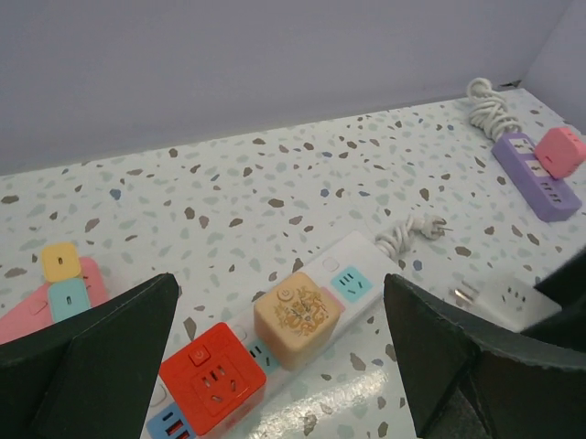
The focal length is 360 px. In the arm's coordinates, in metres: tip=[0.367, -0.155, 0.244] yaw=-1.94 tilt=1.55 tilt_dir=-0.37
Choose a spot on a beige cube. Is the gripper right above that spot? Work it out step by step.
Beige cube: at (296, 315)
Spot straight below the gripper: (270, 413)
Error right in the picture ≈ 0.017 m
Error up in the picture ≈ 0.053 m
Picture right, in the arm's axes = (cos(yaw), sin(yaw)) = (cos(-1.94), sin(-1.94)) = (-0.361, -0.933)
Picture up, in the arm's axes = (-sin(yaw), cos(yaw)) = (0.933, -0.361)
Move = error right · picture right + error up · picture up = 0.017 · (-0.361, -0.933) + 0.053 · (0.933, -0.361) = (0.043, -0.035) m
Goal = tip + move = (0.367, -0.155) + (0.043, -0.035) = (0.410, -0.190) m
Length of the move = √(0.043² + (-0.035)²) = 0.055 m
Lined up (within 0.02 m)? 0.055 ≥ 0.02, so no
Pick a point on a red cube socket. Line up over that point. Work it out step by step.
Red cube socket: at (214, 380)
Spot straight below the gripper: (270, 413)
Error right in the picture ≈ -0.041 m
Error up in the picture ≈ 0.001 m
Picture right, in the arm's axes = (cos(yaw), sin(yaw)) = (cos(-1.94), sin(-1.94)) = (-0.361, -0.933)
Picture up, in the arm's axes = (-sin(yaw), cos(yaw)) = (0.933, -0.361)
Move = error right · picture right + error up · picture up = -0.041 · (-0.361, -0.933) + 0.001 · (0.933, -0.361) = (0.016, 0.038) m
Goal = tip + move = (0.367, -0.155) + (0.016, 0.038) = (0.383, -0.117) m
Length of the move = √(0.016² + 0.038²) = 0.041 m
Lined up before the move (within 0.02 m)? 0.041 ≥ 0.02, so no
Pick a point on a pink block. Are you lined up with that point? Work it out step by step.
Pink block: at (29, 317)
Spot straight below the gripper: (270, 413)
Error right in the picture ≈ -0.217 m
Error up in the picture ≈ 0.062 m
Picture right, in the arm's axes = (cos(yaw), sin(yaw)) = (cos(-1.94), sin(-1.94)) = (-0.361, -0.933)
Picture up, in the arm's axes = (-sin(yaw), cos(yaw)) = (0.933, -0.361)
Move = error right · picture right + error up · picture up = -0.217 · (-0.361, -0.933) + 0.062 · (0.933, -0.361) = (0.136, 0.180) m
Goal = tip + move = (0.367, -0.155) + (0.136, 0.180) = (0.503, 0.025) m
Length of the move = √(0.136² + 0.180²) = 0.226 m
Lined up (within 0.02 m)? 0.226 ≥ 0.02, so no
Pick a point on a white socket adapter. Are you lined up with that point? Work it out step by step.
White socket adapter: at (507, 302)
Spot straight below the gripper: (270, 413)
Error right in the picture ≈ 0.203 m
Error up in the picture ≈ 0.069 m
Picture right, in the arm's axes = (cos(yaw), sin(yaw)) = (cos(-1.94), sin(-1.94)) = (-0.361, -0.933)
Picture up, in the arm's axes = (-sin(yaw), cos(yaw)) = (0.933, -0.361)
Move = error right · picture right + error up · picture up = 0.203 · (-0.361, -0.933) + 0.069 · (0.933, -0.361) = (-0.009, -0.214) m
Goal = tip + move = (0.367, -0.155) + (-0.009, -0.214) = (0.358, -0.369) m
Length of the move = √((-0.009)² + (-0.214)²) = 0.214 m
Lined up (within 0.02 m)? 0.214 ≥ 0.02, so no
